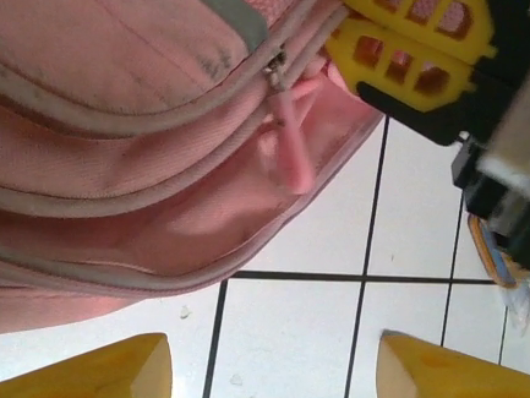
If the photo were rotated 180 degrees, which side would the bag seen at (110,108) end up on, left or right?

right

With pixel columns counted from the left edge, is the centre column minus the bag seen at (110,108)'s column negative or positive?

positive

